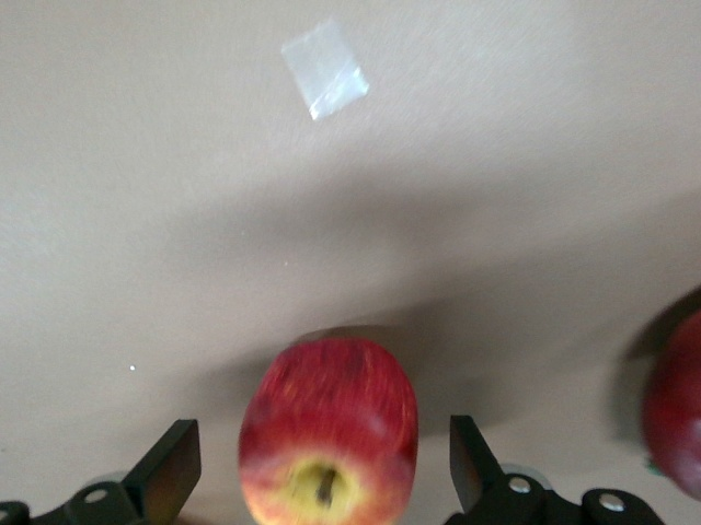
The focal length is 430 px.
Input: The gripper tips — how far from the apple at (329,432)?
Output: Approx. 0.035 m
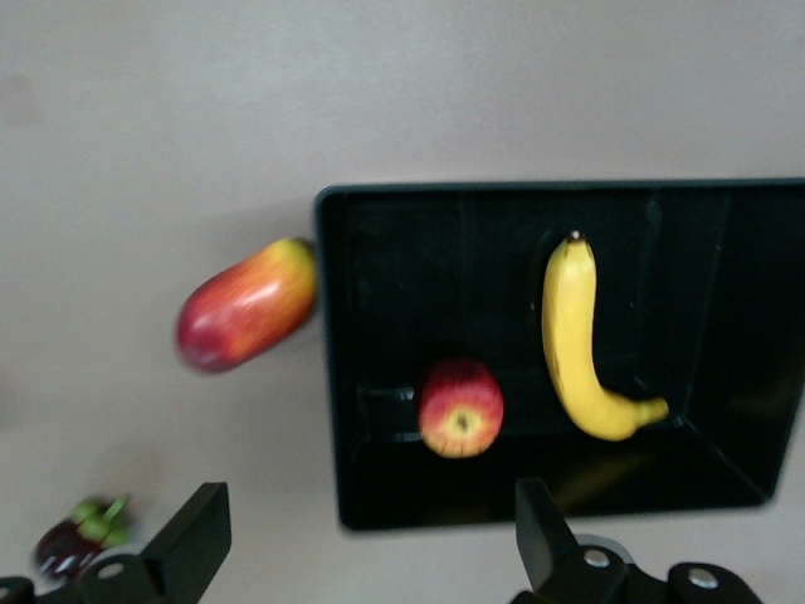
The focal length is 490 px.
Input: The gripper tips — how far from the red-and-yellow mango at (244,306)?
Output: Approx. 0.201 m
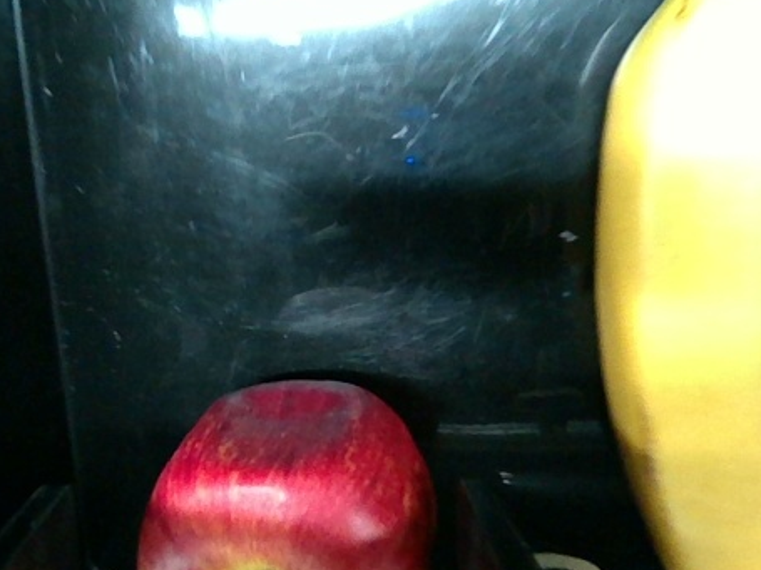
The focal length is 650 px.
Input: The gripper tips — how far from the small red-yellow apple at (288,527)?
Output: Approx. 0.040 m
